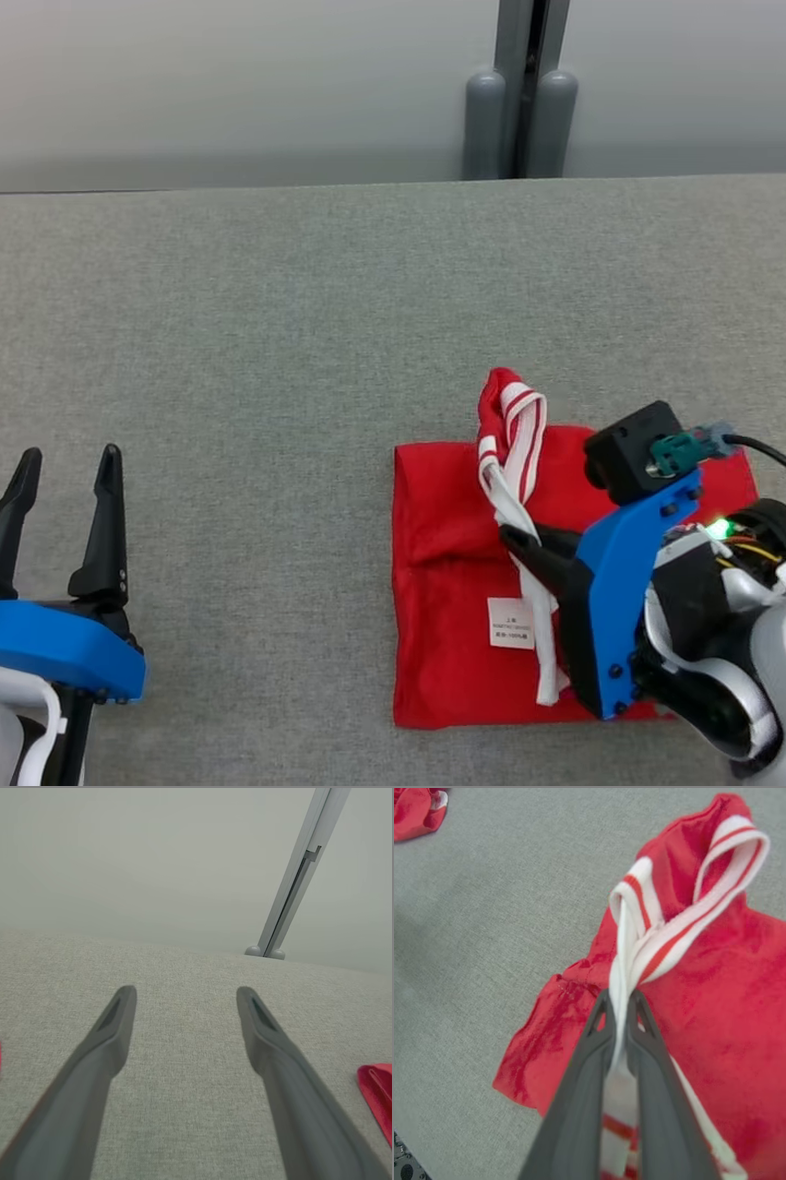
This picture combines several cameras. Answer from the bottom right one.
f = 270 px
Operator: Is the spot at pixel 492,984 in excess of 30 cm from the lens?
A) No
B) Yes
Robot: A)
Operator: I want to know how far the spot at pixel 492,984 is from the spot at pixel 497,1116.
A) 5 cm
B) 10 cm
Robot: B)
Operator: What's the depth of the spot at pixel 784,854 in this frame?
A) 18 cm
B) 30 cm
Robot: A)
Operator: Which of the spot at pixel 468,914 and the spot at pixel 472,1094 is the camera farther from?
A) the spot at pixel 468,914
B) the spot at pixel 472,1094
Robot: A)
